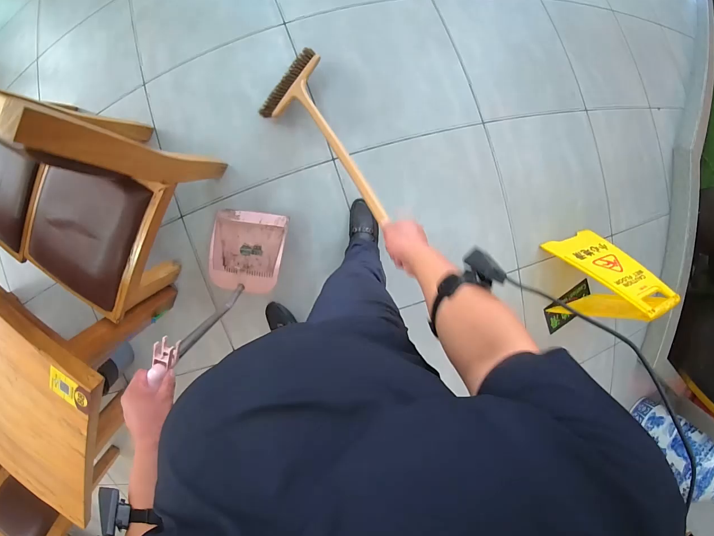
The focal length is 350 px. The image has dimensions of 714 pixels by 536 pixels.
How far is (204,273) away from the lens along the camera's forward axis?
1.203 meters

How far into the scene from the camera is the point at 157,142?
3.741 ft

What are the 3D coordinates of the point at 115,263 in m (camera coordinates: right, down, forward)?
(-0.635, -0.027, 0.756)

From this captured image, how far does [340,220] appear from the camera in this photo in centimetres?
124.4

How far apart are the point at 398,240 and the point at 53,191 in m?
0.871

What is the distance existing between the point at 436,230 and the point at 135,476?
3.976 feet

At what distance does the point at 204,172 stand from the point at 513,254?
120.7cm

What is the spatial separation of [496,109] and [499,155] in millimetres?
191

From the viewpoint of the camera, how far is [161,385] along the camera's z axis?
418mm

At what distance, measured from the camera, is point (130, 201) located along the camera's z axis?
28.37 inches

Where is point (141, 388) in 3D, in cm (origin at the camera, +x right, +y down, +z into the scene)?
(-29.8, 16.2, 39.1)

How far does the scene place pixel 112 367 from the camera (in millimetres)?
1066

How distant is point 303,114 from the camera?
1165 mm

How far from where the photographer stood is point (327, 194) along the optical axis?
1.235 m

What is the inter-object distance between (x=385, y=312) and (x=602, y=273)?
0.983 metres

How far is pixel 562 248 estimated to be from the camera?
1.251 meters

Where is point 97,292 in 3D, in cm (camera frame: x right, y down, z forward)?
(-71.0, 5.2, 75.4)

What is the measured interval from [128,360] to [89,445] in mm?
627
